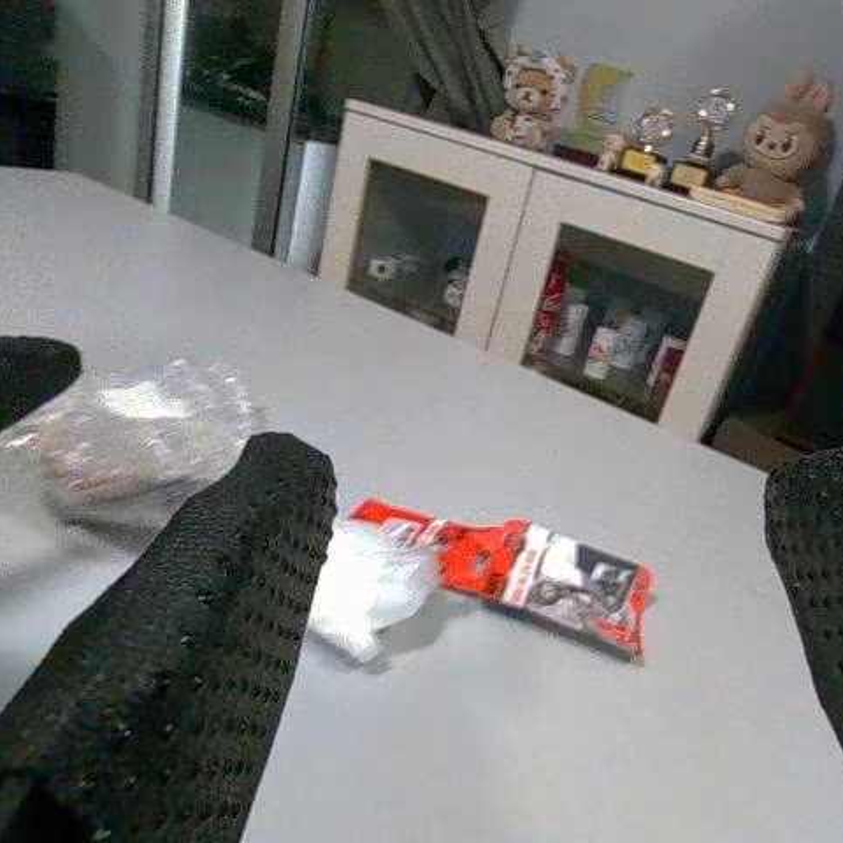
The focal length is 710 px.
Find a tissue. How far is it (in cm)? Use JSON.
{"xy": [364, 589], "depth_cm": 28.1}
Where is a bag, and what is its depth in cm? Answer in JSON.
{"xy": [125, 439], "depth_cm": 30.2}
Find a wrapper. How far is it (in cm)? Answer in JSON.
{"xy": [531, 568], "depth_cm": 35.9}
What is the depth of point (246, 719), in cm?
7.0
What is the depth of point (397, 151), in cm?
108.5
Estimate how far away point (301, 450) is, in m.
0.089
